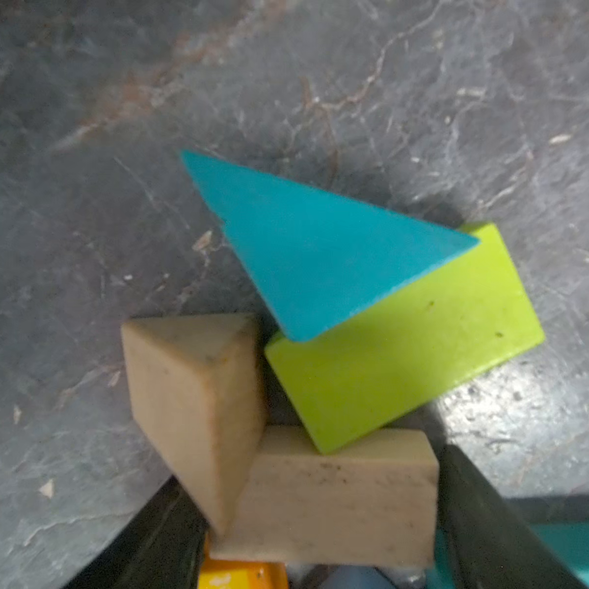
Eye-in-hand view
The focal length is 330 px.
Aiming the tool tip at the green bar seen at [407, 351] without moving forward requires 0.020 m right and 0.041 m up.
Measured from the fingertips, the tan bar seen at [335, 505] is 0.013 m away.
